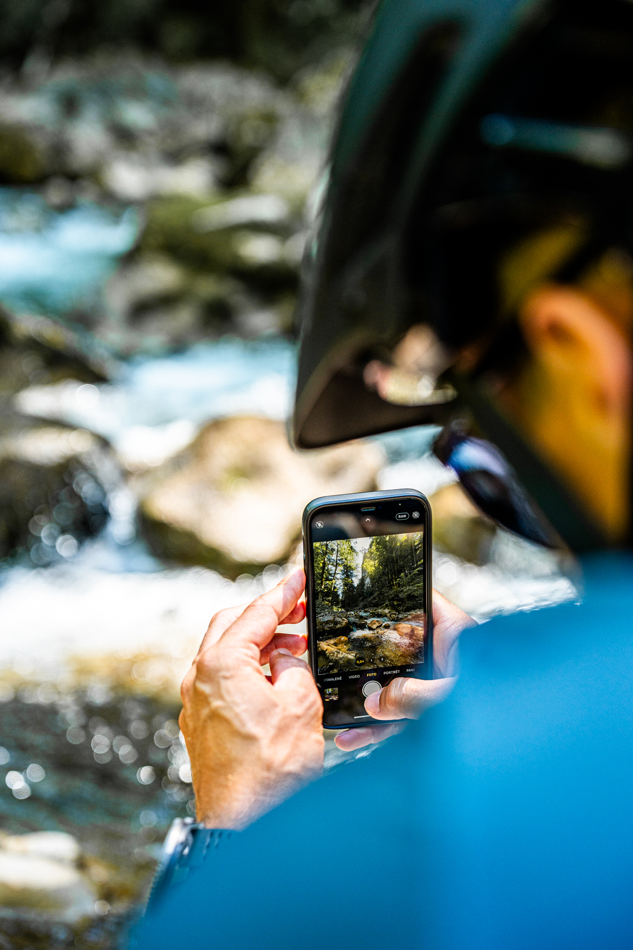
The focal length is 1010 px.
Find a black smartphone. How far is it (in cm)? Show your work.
Pixel: (366, 596)
Endpoints: (354, 726), (375, 492)
Size in pixels = √((375 − 354)² + (726 − 492)²) = 235 px
True size ≈ 13.7 cm
Depth = focal length × true size / size in pixels = 1010 × 13.7 / 235 = 58.9 cm
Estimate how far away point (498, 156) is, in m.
0.62
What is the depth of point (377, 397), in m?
0.82
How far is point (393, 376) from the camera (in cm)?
81.7
